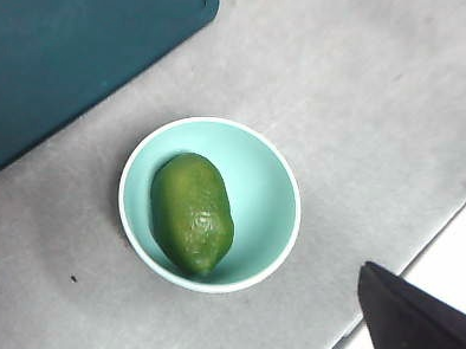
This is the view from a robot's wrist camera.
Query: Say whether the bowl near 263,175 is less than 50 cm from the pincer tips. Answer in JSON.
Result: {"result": true}
